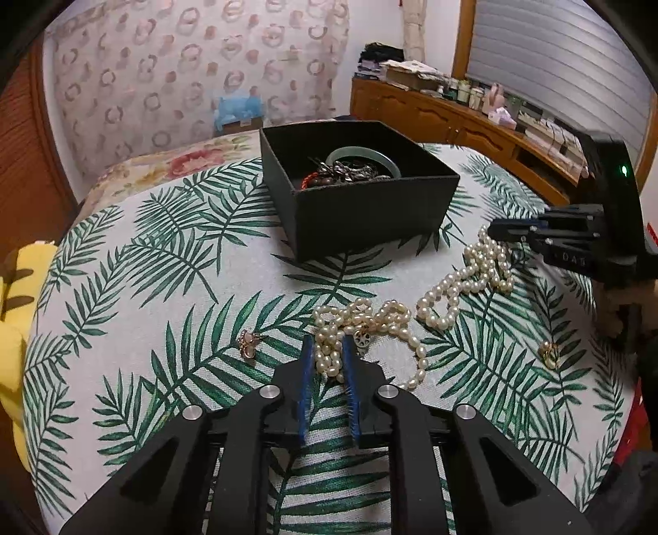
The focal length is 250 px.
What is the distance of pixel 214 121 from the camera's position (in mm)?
1507

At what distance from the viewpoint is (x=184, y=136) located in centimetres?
146.7

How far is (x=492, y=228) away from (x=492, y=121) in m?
1.34

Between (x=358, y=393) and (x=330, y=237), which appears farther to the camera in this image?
(x=330, y=237)

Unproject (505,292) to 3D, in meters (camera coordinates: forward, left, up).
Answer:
(0.166, -0.140, -0.010)

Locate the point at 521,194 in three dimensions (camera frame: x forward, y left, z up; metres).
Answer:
(0.289, -0.295, 0.131)

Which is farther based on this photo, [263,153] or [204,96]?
[204,96]

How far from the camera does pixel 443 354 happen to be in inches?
5.31

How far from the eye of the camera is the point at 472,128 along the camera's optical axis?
3.407ft

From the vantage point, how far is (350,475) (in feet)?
0.30

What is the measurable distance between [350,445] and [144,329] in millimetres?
142

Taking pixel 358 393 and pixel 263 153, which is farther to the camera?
pixel 263 153

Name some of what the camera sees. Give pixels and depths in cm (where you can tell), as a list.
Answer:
- gold earring (549, 353)
- long pearl necklace (444, 296)
- wooden dresser (452, 119): 112.8 cm
- small rose-gold earring (249, 343): 12.2 cm
- black open box (370, 205): 15.3 cm

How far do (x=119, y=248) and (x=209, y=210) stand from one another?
0.10 meters

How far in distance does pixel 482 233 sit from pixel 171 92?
6.702 feet

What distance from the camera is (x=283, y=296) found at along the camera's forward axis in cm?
15.5

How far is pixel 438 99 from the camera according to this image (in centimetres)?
118.5

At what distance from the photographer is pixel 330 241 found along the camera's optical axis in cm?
16.7
